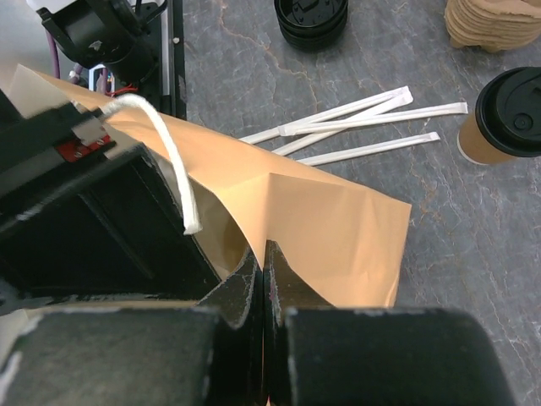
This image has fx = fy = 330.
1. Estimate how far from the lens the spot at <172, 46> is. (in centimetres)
approx. 48.5 cm
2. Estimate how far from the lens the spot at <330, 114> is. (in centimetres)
approx. 43.4 cm
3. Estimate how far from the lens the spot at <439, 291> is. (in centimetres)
approx. 39.0 cm
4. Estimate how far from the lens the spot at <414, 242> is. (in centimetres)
approx. 40.1 cm
